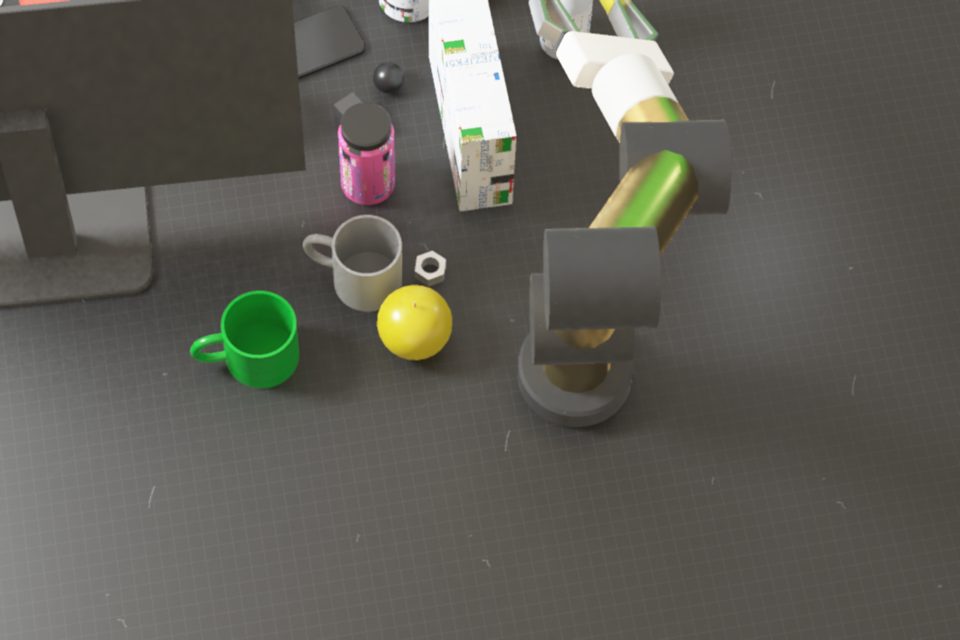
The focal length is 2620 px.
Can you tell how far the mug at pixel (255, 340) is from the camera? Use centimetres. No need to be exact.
290
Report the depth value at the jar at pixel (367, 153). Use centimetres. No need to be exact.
288
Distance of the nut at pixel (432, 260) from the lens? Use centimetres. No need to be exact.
294
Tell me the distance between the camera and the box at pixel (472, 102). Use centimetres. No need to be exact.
287
